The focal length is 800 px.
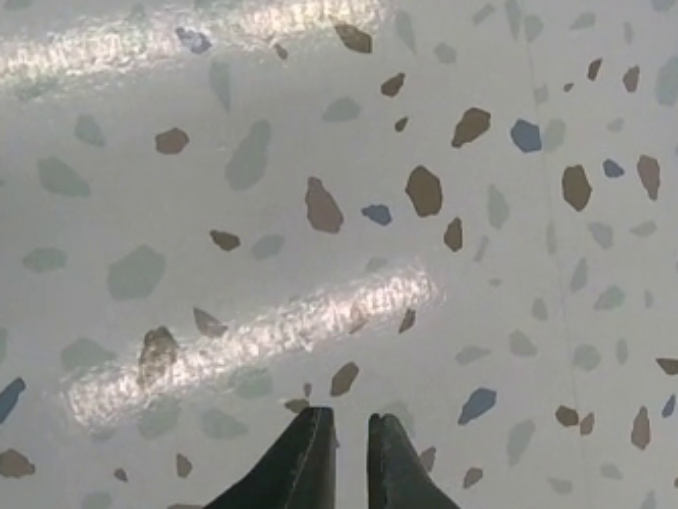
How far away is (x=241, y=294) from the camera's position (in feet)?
0.874

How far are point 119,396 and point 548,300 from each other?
171 millimetres

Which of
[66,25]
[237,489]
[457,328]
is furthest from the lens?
[457,328]

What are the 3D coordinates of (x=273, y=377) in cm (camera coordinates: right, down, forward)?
(-2.2, 4.3, 27.5)

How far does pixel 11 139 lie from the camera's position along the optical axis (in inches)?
9.20

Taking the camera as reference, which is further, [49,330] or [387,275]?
[387,275]

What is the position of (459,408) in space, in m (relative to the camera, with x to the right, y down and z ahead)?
(0.047, 0.061, 0.308)

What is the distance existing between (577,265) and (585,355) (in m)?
0.040

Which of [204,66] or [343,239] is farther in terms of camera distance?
[343,239]

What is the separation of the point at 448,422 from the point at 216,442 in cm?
9.2

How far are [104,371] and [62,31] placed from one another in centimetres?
10.2

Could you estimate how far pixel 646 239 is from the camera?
0.338 meters

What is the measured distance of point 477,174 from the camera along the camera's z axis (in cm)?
29.9

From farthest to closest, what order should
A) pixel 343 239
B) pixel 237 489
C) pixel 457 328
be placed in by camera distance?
pixel 457 328 > pixel 343 239 > pixel 237 489

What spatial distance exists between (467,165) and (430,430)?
102 millimetres

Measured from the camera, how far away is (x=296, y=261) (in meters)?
0.273

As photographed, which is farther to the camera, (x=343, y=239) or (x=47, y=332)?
(x=343, y=239)

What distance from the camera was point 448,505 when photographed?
0.094 metres

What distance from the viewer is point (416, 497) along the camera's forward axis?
0.097 metres

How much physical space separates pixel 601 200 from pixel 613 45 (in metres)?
0.062

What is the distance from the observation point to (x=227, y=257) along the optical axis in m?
0.263

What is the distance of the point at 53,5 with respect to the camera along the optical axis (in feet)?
0.768

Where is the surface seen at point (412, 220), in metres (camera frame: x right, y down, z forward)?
(0.027, -0.012, 0.289)
